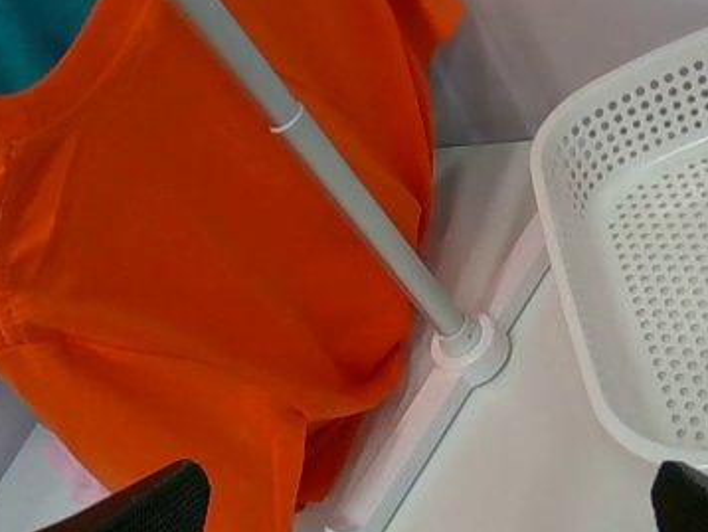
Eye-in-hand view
Query: I want to know the distance between the gripper fingertips and the orange garment near <159, 275>.
Result: Approx. 34.1 cm
